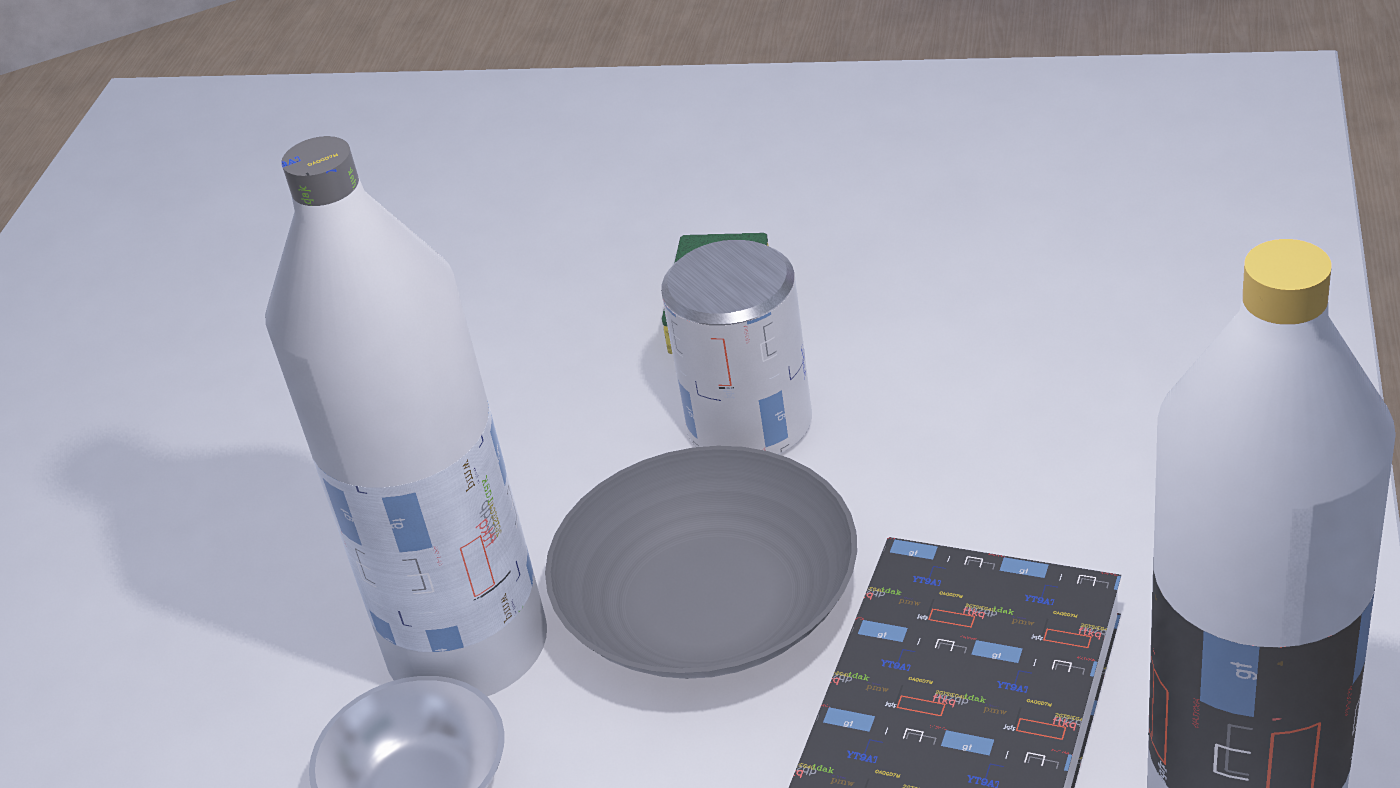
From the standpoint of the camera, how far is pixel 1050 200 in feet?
4.162

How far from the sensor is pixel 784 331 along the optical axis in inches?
41.96

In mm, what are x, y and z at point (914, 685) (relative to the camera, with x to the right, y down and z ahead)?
(103, 140, 939)

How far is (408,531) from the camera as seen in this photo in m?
0.927

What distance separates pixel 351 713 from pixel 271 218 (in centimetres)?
50.2

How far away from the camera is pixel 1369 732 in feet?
3.016

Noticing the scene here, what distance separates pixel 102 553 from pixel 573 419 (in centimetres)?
28.4

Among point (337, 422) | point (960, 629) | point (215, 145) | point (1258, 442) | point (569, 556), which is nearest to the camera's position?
point (1258, 442)

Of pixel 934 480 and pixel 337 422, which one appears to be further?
pixel 934 480

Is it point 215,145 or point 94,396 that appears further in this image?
point 215,145

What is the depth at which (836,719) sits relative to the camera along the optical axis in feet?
3.048

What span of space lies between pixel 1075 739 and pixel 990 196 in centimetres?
47.7

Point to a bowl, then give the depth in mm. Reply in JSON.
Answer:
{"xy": [701, 561], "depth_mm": 1056}

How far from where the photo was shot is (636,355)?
1204 millimetres

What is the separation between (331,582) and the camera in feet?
3.568

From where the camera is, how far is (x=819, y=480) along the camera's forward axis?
1043mm

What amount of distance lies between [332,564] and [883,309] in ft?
1.211

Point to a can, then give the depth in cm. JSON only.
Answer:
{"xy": [738, 346], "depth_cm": 105.5}

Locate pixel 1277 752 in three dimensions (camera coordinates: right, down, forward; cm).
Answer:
(24.0, 14.9, 80.9)
